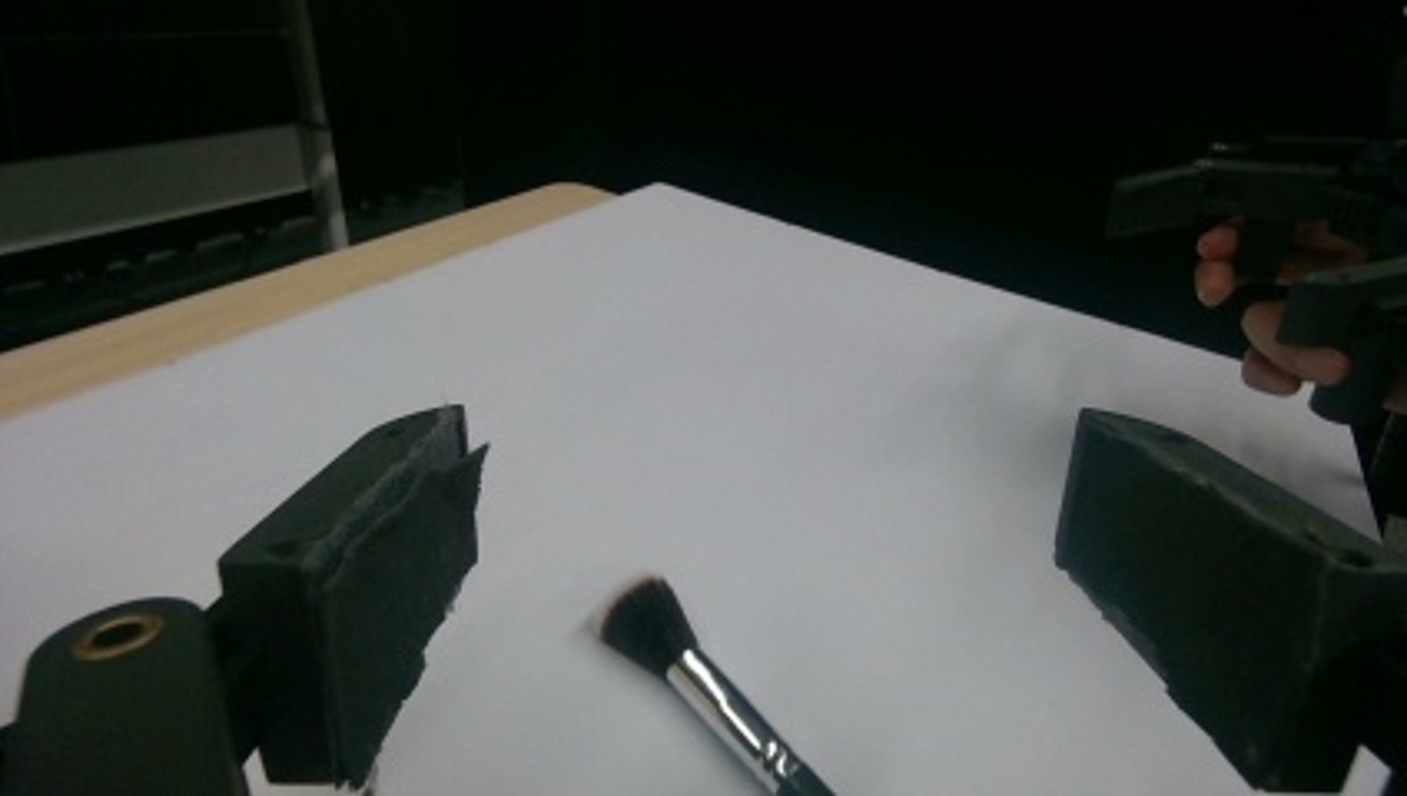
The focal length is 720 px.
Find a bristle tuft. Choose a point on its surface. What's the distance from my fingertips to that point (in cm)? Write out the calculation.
Where the fingertips would meet: pixel (764, 446), depth ≈ 11.4 cm
Bristle tuft: pixel (642, 621), depth ≈ 23.0 cm
Ahead = object depth - fingertip depth = 23.0 - 11.4 = 11.6 cm
Right of the fingertips ≈ -2.9 cm
Down from the fingertips ≈ 6.4 cm
Distance = √(ahead² + right² + down²) = √(11.6² + (-2.9)² + 6.4²) = 13.6 cm
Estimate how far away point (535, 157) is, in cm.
157.3
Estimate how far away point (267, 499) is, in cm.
27.7
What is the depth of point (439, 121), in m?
2.085
